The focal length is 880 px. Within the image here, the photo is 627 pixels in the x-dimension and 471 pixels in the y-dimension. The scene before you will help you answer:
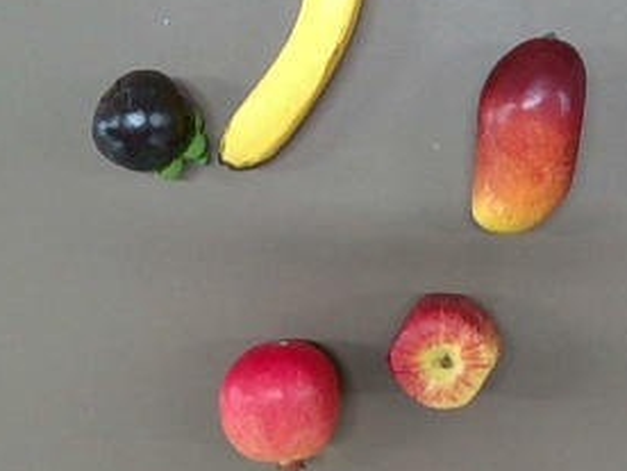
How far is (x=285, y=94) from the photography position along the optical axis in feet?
1.770

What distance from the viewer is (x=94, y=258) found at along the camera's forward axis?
0.624m

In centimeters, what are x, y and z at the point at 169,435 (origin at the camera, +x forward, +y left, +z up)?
(64.3, 10.0, -14.1)

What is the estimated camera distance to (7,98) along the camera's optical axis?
0.610 meters

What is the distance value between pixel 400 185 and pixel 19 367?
0.301 m

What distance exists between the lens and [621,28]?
1.731 ft

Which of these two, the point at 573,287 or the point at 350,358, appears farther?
the point at 350,358

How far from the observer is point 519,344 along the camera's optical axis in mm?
583

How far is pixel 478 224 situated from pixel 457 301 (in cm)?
5.3

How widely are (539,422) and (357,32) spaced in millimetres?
288

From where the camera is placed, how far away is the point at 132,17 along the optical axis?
582 millimetres

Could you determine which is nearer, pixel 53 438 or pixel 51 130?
pixel 51 130

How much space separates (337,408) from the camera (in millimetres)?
582

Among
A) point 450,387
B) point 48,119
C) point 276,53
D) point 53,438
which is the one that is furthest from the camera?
point 53,438

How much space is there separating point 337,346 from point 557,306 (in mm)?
152

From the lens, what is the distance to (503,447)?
23.67 inches

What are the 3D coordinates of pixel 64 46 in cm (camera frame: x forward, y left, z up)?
(59.5, 16.0, 12.3)
